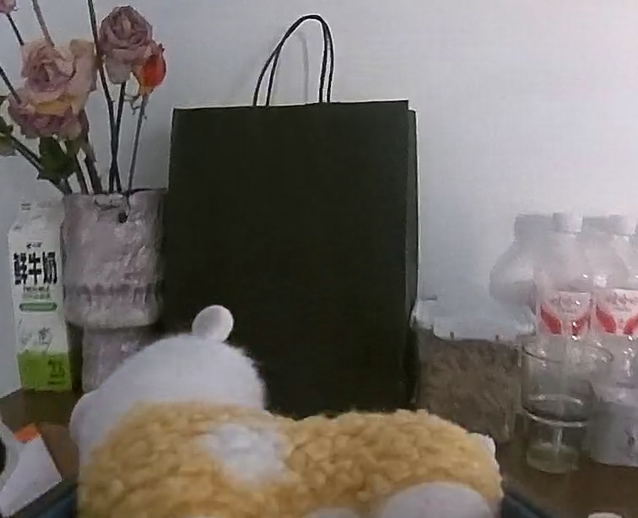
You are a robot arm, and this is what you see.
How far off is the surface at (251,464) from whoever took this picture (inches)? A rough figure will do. 4 inches.
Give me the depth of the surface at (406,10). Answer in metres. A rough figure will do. 0.66 metres.
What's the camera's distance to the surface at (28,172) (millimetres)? 801 millimetres.
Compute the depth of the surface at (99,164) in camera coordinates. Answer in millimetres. 681 millimetres.
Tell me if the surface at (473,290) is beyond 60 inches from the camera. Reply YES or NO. NO.
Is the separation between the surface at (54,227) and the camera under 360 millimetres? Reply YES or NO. NO.
